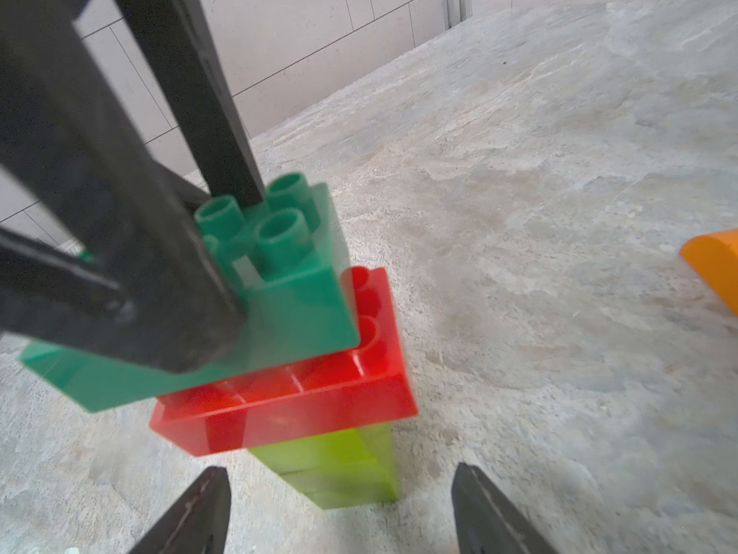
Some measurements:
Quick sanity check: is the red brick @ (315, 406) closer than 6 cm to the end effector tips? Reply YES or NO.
YES
